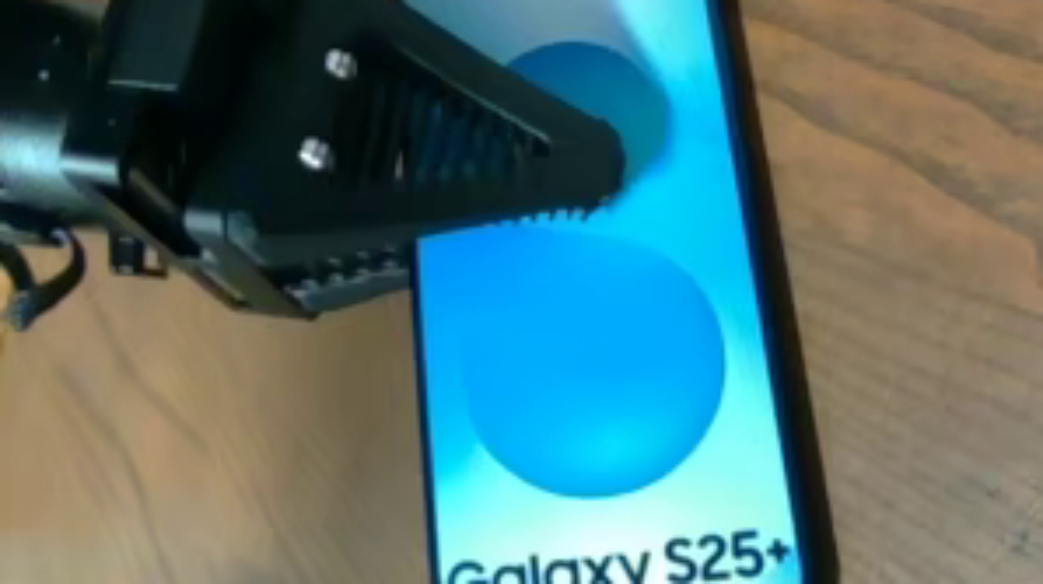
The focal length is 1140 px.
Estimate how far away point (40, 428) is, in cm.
73.7
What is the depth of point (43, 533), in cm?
69.7
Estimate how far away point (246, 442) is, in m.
0.452
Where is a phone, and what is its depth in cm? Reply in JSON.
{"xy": [603, 400], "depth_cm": 23.0}
